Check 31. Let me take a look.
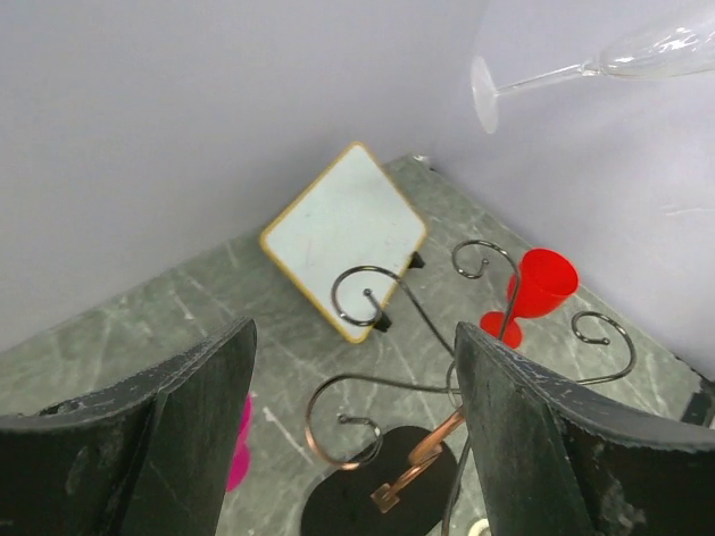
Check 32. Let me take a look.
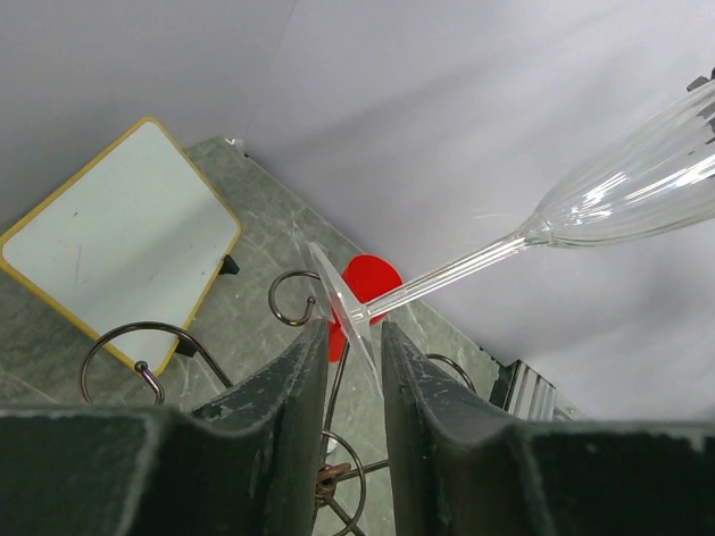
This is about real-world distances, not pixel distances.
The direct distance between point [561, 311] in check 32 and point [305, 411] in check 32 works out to 30 inches.
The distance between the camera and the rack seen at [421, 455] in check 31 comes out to 14 inches.
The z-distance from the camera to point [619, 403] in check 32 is 32 inches.
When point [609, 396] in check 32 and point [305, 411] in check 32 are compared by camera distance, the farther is point [609, 396] in check 32.
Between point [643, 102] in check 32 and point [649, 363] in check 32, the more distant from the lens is point [649, 363] in check 32.
